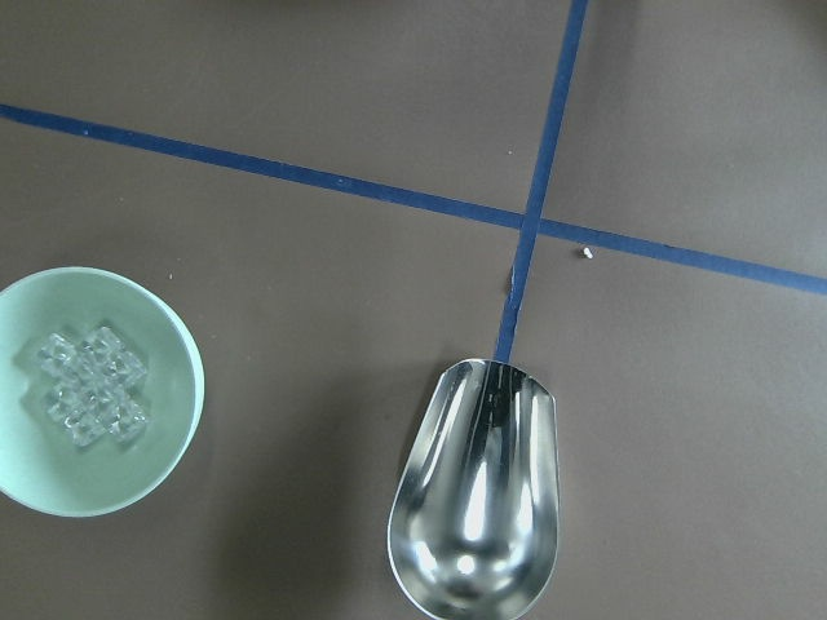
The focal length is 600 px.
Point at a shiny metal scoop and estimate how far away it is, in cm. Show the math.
Pixel: (472, 526)
Edges: (398, 489), (557, 489)
Size in pixels = 557 - 398 = 159 px
Physical size ≈ 9.5 cm
Depth = focal length * physical size / size in pixels = 600 * 9.5 / 159 = 35.8 cm
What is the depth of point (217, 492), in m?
0.376
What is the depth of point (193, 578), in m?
0.375
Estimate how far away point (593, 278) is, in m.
0.374
